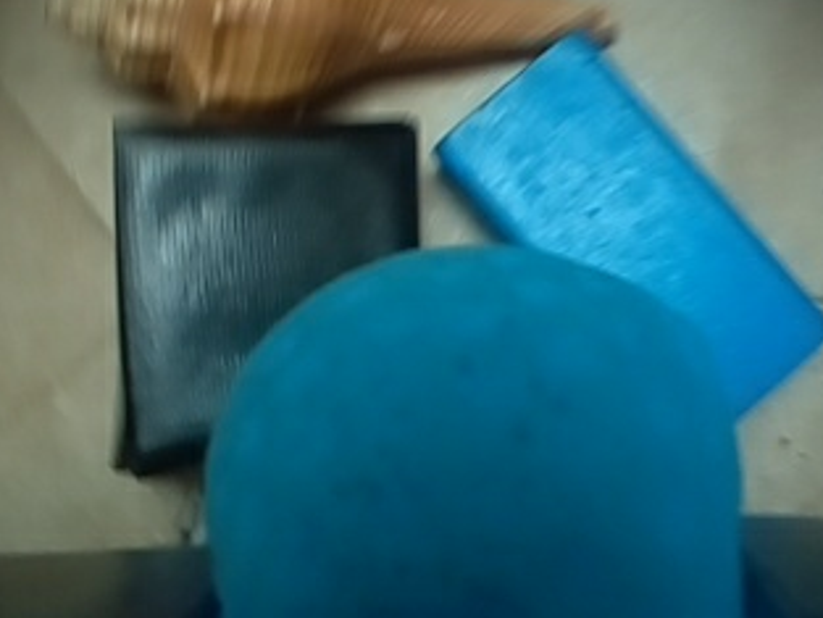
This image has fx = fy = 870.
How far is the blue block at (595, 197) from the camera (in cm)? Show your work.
Physical size ≈ 6.1 cm
Edges: (503, 90), (764, 393)
Size in pixels = sqrt((764 - 503)^2 + (393 - 90)^2) = 400 px
Depth = focal length * physical size / size in pixels = 870 * 6.1 / 400 = 13.3 cm
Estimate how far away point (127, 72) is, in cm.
12.7
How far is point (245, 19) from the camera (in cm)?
11.9
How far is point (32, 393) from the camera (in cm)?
14.1
